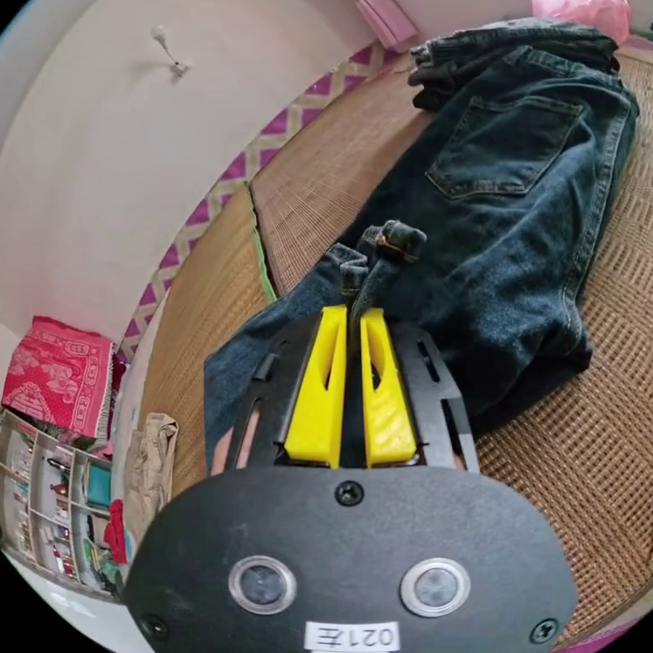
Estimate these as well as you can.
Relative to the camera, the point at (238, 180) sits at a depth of 5.9 feet.
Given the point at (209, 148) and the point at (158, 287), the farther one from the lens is the point at (158, 287).
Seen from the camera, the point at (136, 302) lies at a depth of 7.2 feet.
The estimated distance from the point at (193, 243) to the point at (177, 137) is 3.1 feet.
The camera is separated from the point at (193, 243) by 6.7 feet.
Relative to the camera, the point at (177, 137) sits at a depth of 4.6 feet.
